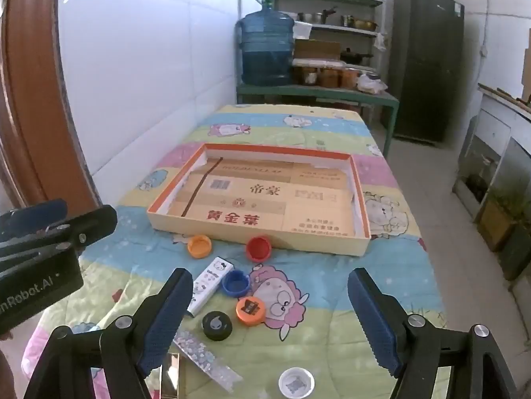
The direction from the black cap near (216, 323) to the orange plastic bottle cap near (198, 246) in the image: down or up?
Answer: up
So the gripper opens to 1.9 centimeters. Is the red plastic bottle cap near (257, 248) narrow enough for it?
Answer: no
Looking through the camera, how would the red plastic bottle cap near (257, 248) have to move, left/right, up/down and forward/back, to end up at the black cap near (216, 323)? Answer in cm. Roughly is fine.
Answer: 4 to the left, then 6 down, then 8 back
